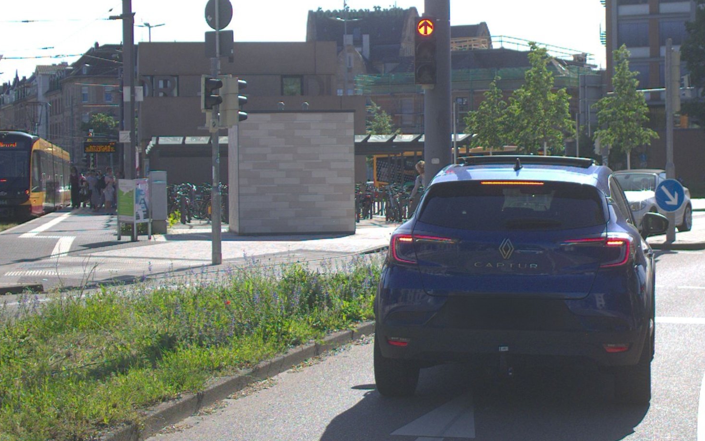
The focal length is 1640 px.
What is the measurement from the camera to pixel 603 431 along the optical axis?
980 centimetres

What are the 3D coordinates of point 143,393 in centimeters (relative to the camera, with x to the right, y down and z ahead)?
(-121, 99, 954)

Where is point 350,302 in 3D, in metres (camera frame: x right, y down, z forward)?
(-0.02, 0.72, 14.59)

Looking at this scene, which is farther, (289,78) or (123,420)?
(289,78)

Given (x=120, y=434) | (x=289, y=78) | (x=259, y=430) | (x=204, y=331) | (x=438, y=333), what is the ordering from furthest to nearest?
(x=289, y=78), (x=204, y=331), (x=438, y=333), (x=259, y=430), (x=120, y=434)

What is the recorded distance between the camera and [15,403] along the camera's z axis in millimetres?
9608

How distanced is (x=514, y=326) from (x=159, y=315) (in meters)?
5.15

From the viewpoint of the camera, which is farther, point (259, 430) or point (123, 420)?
point (259, 430)

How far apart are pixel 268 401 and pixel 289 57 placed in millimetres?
65627

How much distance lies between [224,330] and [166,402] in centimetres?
246

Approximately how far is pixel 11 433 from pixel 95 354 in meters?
3.11

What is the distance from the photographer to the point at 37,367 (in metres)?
10.9

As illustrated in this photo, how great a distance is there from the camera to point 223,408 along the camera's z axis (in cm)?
1020

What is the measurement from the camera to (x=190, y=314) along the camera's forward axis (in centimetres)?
1225

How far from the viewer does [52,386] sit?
9715 millimetres

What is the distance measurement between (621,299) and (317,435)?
2.09 meters

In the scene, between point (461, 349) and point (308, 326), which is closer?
point (461, 349)

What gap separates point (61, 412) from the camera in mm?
9233

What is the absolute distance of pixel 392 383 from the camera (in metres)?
10.7

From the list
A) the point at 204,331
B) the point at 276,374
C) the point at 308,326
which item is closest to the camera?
the point at 276,374

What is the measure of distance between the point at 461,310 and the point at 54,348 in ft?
11.3

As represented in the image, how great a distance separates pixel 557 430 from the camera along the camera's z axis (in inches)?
386

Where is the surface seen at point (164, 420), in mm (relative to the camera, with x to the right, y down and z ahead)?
(-1057, 1117, 9273)
